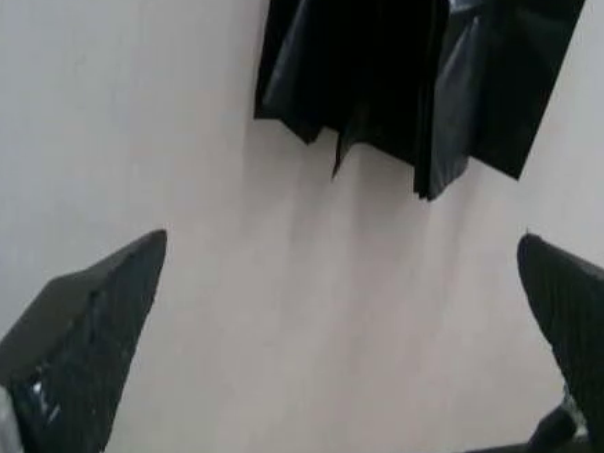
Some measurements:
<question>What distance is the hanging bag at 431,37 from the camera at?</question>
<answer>14.1 inches.</answer>
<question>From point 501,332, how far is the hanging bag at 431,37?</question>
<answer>~15.7 inches</answer>
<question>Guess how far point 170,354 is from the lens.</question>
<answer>About 18.1 inches from the camera.</answer>
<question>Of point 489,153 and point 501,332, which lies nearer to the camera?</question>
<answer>Point 489,153 is closer.</answer>
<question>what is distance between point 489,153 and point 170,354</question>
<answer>Straight line: 14.4 inches.</answer>
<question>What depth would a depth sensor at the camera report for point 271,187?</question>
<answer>I'd estimate 17.1 inches.</answer>
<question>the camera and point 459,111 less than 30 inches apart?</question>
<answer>Yes.</answer>
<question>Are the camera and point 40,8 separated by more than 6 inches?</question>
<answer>Yes.</answer>
